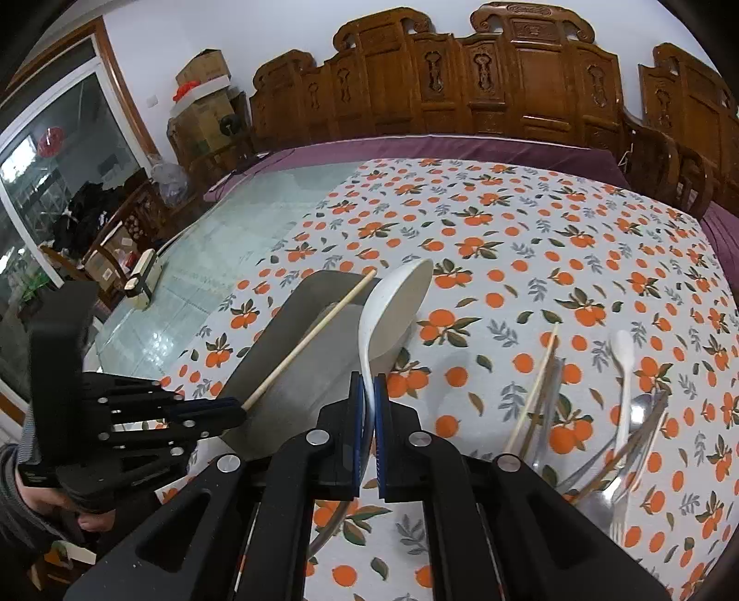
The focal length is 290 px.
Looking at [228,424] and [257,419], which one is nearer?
[228,424]

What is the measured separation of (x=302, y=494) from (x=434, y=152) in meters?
1.07

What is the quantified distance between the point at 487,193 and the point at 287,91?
1.57 m

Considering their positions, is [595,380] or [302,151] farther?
[302,151]

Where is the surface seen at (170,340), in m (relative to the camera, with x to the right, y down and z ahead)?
(-0.353, 0.050, 0.420)

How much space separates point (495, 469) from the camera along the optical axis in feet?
0.21

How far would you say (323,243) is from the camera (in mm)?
453

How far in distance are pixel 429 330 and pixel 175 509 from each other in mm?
274

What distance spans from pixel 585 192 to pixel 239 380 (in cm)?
62.9

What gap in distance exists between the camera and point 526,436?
0.20 m

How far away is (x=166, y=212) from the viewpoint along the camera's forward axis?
1.26 meters

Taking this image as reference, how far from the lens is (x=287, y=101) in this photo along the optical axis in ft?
4.36

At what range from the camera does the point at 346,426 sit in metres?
0.09

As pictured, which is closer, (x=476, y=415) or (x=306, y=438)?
(x=306, y=438)

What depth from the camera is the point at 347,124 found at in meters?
1.26

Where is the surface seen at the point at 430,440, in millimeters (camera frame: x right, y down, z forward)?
(19, 38, 78)

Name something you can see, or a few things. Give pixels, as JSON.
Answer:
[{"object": "white ladle", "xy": [396, 309]}, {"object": "white spoon", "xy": [623, 349]}, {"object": "fork", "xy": [621, 512]}, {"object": "chopstick", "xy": [314, 333]}]

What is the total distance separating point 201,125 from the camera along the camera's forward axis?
1.34 metres
